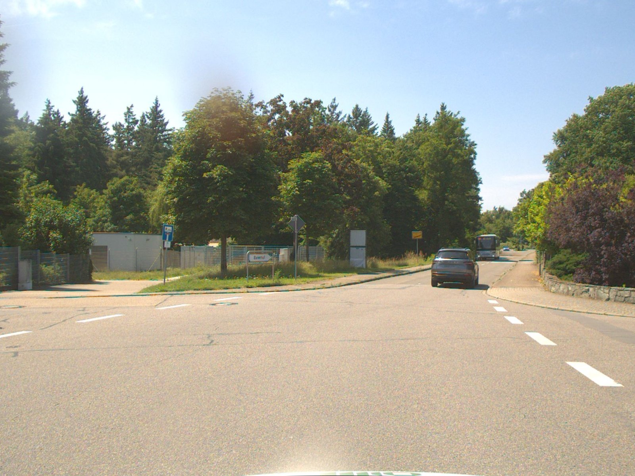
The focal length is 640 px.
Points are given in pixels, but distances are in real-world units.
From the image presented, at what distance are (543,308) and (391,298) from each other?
174 inches

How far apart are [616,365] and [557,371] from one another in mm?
992

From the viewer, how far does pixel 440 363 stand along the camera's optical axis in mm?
8213

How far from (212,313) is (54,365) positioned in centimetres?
642

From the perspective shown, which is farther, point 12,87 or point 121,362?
point 12,87

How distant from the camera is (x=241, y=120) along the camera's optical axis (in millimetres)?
33847

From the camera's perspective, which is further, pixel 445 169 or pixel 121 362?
pixel 445 169

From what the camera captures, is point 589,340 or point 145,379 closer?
point 145,379

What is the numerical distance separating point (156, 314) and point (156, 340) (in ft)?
14.4

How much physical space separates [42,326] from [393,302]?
8855 millimetres

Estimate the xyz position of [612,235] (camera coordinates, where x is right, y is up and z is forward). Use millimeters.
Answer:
(10140, 90, 21735)

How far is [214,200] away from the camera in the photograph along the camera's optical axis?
3231 centimetres

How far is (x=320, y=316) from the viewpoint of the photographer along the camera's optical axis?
13542mm

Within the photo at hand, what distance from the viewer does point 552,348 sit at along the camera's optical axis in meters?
9.50

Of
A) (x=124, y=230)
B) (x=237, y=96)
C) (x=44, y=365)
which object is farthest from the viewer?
(x=124, y=230)

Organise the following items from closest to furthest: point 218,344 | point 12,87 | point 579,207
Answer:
point 218,344 → point 579,207 → point 12,87

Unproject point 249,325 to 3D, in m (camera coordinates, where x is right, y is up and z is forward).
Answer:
(-1.31, -1.59, 12.34)

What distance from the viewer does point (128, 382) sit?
7.05m

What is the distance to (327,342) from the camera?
33.1 ft

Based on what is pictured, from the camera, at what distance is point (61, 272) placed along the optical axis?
106ft

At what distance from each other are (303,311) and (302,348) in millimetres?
5422

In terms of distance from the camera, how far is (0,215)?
1133 inches

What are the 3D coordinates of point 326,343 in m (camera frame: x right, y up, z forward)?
(0.14, -1.55, 9.89)
